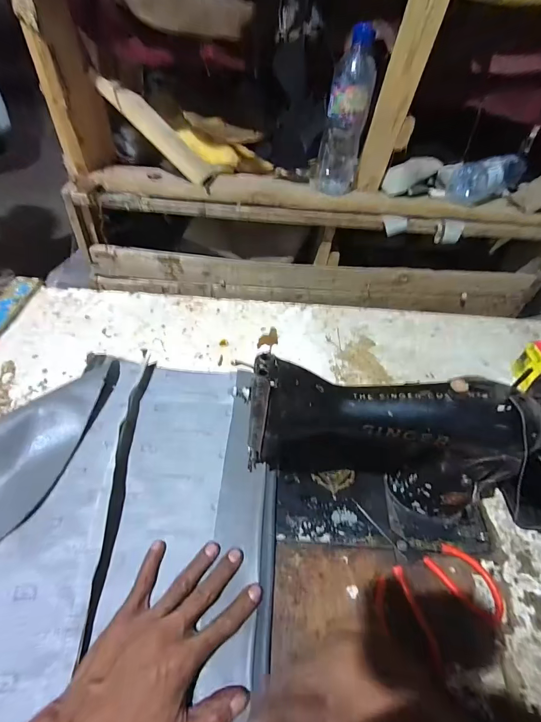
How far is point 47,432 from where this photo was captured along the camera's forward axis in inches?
17.49

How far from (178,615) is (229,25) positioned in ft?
2.52

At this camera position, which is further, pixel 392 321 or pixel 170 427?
pixel 392 321

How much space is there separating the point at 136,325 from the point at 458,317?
0.60m

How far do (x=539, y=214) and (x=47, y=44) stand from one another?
0.84m

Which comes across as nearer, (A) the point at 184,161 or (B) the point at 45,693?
(B) the point at 45,693

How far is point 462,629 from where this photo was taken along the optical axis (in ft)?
1.17

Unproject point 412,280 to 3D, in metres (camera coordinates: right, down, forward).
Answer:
(0.307, -0.174, 0.761)

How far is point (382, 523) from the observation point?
421mm

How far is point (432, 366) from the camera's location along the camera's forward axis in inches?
23.35

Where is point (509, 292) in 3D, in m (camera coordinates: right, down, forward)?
(0.547, -0.156, 0.806)

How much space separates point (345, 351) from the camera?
604 mm

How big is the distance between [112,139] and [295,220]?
0.36 meters

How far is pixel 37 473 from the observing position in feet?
1.36

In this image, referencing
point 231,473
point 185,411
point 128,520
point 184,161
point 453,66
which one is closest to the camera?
point 128,520

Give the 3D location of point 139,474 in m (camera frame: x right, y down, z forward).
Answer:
(-0.162, 0.141, 0.434)

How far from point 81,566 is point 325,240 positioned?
64.4 cm

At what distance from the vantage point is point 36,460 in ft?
1.40

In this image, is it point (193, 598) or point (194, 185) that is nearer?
point (193, 598)

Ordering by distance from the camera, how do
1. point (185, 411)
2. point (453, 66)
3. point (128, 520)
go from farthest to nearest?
point (453, 66) → point (185, 411) → point (128, 520)

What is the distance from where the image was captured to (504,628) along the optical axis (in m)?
0.36

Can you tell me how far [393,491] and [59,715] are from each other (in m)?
0.37

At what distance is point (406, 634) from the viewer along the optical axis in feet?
1.16
